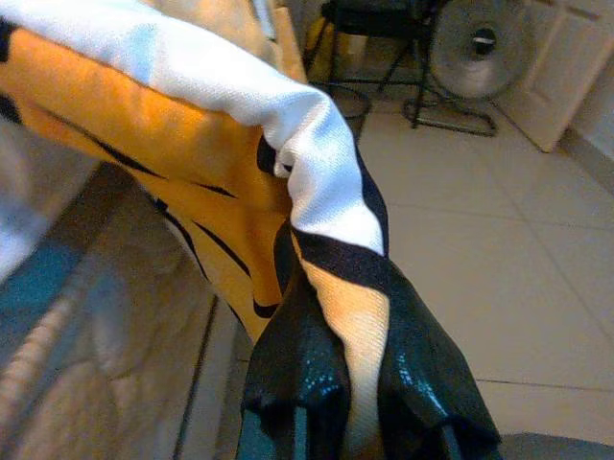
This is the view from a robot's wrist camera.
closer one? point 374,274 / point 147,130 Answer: point 374,274
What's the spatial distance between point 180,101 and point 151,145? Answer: about 15 millimeters
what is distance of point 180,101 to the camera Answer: about 85 millimeters
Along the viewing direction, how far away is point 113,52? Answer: about 88 millimeters
